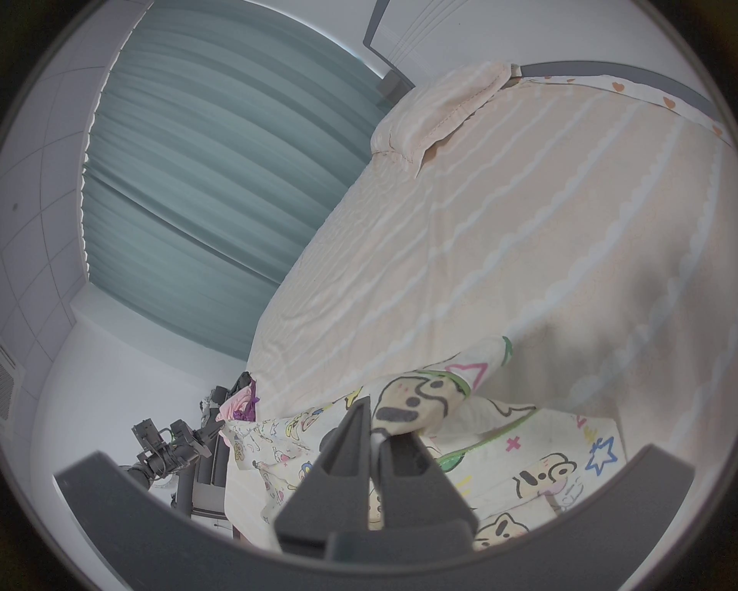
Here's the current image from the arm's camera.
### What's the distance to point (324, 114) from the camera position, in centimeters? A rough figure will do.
97 centimeters.

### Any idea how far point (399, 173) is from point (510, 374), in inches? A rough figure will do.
22 inches.

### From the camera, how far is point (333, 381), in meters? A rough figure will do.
0.34 meters.

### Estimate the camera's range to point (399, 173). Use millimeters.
513 millimeters.

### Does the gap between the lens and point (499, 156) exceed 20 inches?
No.

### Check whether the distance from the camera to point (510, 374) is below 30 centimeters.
Yes.

